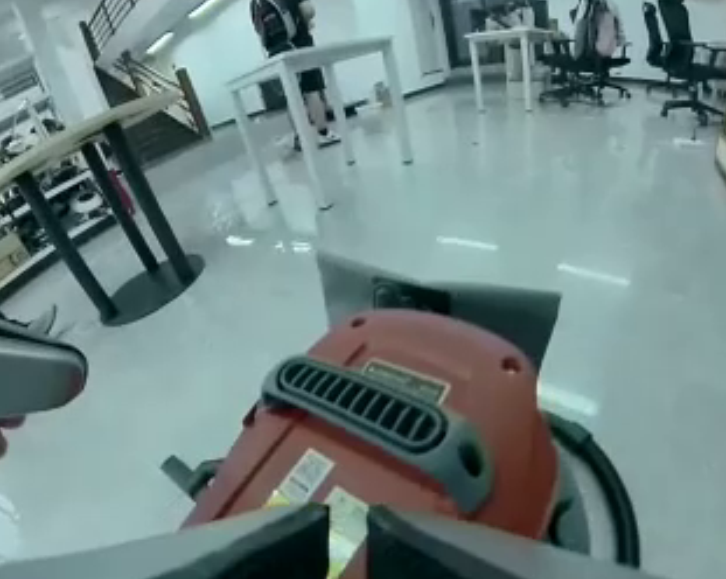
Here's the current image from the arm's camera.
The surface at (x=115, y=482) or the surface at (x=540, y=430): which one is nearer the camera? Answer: The nearer to the camera, of the surface at (x=115, y=482) and the surface at (x=540, y=430), is the surface at (x=540, y=430).
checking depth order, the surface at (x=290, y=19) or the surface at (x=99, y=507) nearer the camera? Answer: Between the surface at (x=99, y=507) and the surface at (x=290, y=19), the nearer to the camera turns out to be the surface at (x=99, y=507).
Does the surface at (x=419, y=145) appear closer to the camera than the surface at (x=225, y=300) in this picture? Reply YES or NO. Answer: NO
